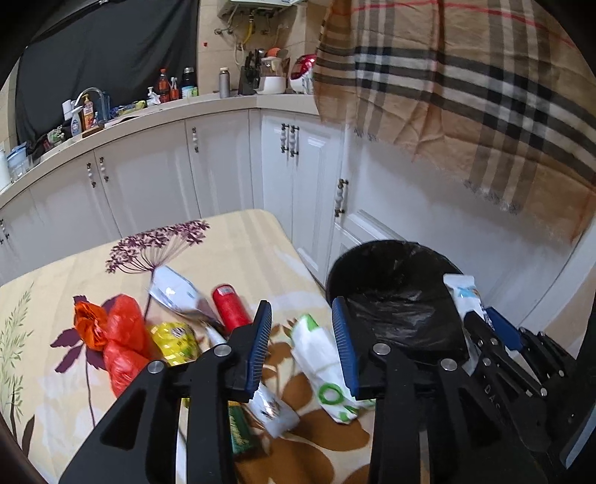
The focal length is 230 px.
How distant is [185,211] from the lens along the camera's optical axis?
101.9 centimetres

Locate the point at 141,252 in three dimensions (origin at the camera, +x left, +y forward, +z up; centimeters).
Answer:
(22.4, 26.3, -0.4)

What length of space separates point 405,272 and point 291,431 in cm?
39.5

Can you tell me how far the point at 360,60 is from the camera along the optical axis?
13.45 inches

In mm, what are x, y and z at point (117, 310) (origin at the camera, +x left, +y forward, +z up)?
(147, 134, -49)

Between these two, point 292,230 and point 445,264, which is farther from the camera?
point 292,230

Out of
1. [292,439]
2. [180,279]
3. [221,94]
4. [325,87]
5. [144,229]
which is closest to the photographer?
[292,439]

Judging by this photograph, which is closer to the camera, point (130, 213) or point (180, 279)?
point (180, 279)

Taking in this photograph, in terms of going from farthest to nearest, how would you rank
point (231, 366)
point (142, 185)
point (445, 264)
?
point (142, 185), point (445, 264), point (231, 366)

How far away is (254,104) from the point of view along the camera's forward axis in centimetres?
87.1

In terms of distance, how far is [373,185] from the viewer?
0.53 metres

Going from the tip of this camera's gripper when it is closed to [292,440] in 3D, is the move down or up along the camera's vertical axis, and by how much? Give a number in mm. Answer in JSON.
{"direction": "down", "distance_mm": 98}

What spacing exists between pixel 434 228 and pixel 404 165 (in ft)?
0.48

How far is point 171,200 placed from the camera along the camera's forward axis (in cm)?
94.5

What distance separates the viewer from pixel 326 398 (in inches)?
5.08

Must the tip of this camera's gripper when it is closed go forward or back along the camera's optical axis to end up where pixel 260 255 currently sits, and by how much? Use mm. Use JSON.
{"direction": "forward", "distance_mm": 136}

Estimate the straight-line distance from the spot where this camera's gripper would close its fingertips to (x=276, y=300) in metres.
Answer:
0.09

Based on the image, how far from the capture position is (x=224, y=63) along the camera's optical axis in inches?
41.09

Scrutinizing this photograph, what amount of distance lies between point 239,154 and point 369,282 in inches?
34.78

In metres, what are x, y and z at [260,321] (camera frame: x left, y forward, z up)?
(0.018, 0.098, -0.032)

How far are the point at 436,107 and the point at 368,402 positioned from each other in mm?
403

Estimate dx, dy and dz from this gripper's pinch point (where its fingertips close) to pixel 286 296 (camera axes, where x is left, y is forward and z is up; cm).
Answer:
(1.5, 9.0, -1.1)

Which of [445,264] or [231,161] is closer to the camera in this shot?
[445,264]

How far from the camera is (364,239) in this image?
621 millimetres

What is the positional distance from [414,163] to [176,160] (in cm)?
93.2

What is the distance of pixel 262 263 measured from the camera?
10.10 inches

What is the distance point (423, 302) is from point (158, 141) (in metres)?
1.09
